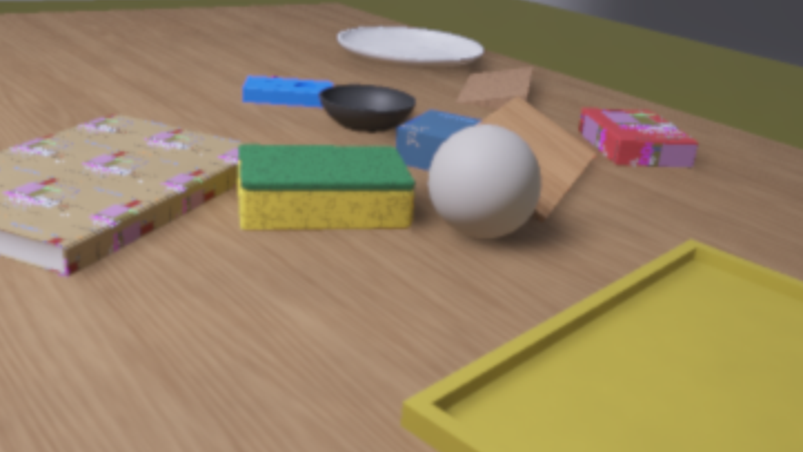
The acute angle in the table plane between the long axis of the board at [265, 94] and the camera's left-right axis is 3°.
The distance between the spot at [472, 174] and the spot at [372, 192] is 6.3 centimetres.
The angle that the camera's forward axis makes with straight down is 66°.
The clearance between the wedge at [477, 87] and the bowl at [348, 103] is 8.5 centimetres.
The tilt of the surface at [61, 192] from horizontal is 0°.
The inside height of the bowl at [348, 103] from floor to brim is 1.8 centimetres.
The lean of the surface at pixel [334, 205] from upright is 1°.
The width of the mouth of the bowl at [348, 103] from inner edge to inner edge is 7.7 centimetres.
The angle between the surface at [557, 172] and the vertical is 64°.
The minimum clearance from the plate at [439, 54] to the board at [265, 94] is 12.2 centimetres.
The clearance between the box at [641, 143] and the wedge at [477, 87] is 6.4 centimetres.
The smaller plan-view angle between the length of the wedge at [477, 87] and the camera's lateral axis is 79°.
